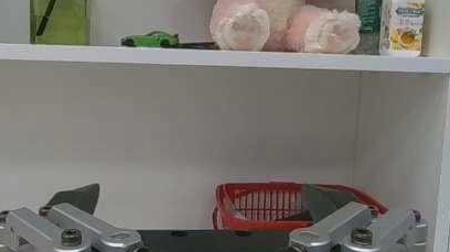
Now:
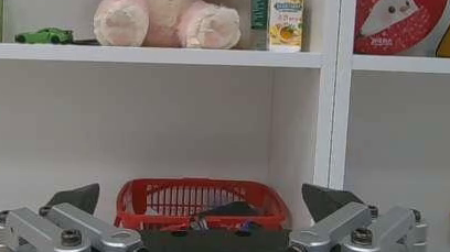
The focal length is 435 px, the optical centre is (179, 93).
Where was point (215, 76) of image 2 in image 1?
[303, 80]
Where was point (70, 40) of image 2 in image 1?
[178, 43]
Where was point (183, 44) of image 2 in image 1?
[297, 48]
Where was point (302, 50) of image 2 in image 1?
[422, 54]
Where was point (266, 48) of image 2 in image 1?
[381, 53]
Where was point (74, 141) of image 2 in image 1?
[160, 145]
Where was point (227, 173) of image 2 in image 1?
[313, 177]
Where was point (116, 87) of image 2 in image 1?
[204, 91]
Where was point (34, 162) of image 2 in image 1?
[119, 166]
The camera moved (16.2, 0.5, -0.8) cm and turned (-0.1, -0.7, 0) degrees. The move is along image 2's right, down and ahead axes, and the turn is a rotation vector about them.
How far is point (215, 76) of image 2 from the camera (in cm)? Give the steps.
Same point in image 1: (303, 80)
Lens distortion: small
Without the rotation = (303, 80) rotated by (0.1, 0.7, 0) degrees = (309, 79)
Shift in x = 309 - 215 = 94 px
Pixels from centre = 309 - 179 = 130 px
Depth = (focal length * move right - pixels from centre * move ahead) / shift = (435 * 16.2 - 130 * (-0.8)) / 94 = (7047 - (-104)) / 94 = 7151 / 94 = 76.1 cm
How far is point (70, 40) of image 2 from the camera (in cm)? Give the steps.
Same point in image 1: (178, 43)
Lens distortion: small
Without the rotation = (178, 43) rotated by (0.1, 0.7, 0) degrees = (183, 42)
Shift in x = 183 - 70 = 113 px
Pixels from centre = 183 - 179 = 4 px
Depth = (focal length * move right - pixels from centre * move ahead) / shift = (435 * 16.2 - 4 * (-0.8)) / 113 = (7047 - (-3.2)) / 113 = 7050.2 / 113 = 62.4 cm
